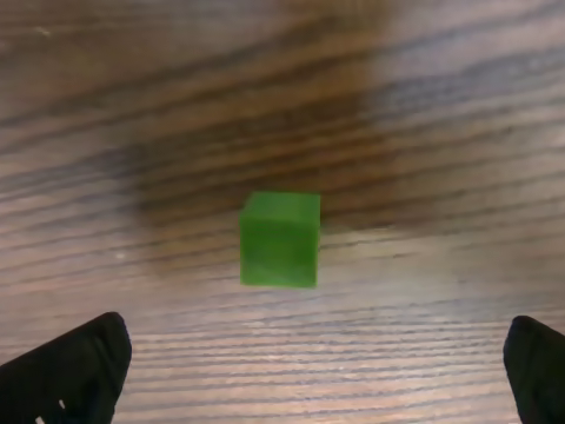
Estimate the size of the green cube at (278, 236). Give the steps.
Physical span ≈ 3.4 cm
Edges: (277, 285), (280, 192)
Span in pixels = √((280 - 277)² + (285 - 192)²) = 93 px
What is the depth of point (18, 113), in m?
0.14
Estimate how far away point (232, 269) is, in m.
0.16
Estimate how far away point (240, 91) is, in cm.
13.3
